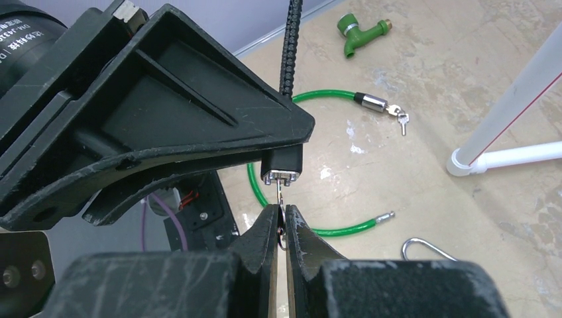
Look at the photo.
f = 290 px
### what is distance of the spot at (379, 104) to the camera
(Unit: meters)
about 0.500 meters

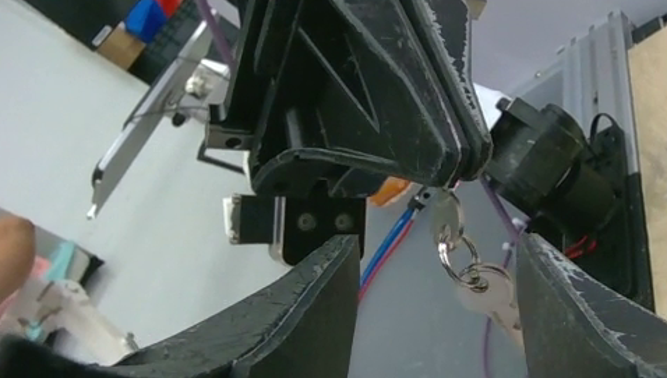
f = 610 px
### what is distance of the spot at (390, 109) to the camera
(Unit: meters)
about 0.163 meters

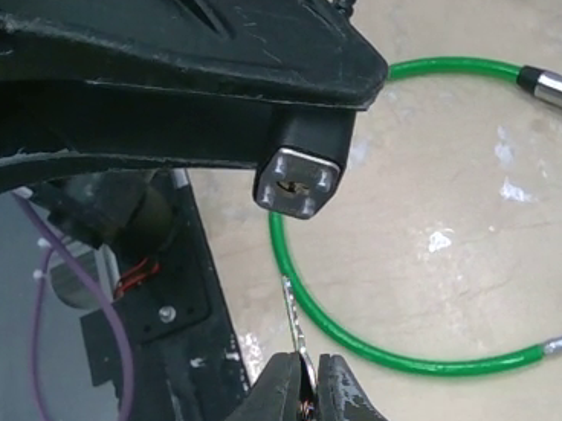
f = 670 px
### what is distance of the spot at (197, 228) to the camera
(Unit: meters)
about 0.585 meters

